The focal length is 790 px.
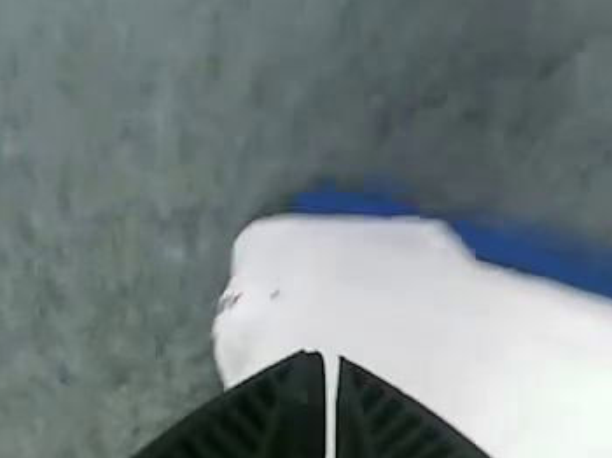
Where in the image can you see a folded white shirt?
(539, 388)

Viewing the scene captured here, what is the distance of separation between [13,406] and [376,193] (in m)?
0.114

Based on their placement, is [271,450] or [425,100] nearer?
[271,450]

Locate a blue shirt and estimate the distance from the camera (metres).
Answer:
[539, 249], 0.228 metres

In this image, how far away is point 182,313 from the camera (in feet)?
0.720

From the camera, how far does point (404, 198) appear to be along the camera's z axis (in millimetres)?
227

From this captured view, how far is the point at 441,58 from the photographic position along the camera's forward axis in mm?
228

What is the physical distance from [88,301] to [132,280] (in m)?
0.013

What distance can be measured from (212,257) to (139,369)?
0.036 metres

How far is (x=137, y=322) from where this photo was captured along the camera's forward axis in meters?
0.219

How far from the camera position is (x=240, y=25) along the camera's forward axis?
225mm

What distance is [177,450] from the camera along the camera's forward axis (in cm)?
10.5

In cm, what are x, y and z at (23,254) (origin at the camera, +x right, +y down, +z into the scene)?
(-7.5, 0.7, 21.8)

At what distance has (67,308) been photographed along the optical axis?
21.8cm

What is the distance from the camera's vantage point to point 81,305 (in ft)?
0.715

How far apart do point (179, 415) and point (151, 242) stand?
4.8 cm

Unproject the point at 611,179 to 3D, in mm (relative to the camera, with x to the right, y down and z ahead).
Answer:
(89, -15, 227)

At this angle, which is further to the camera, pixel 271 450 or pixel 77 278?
pixel 77 278
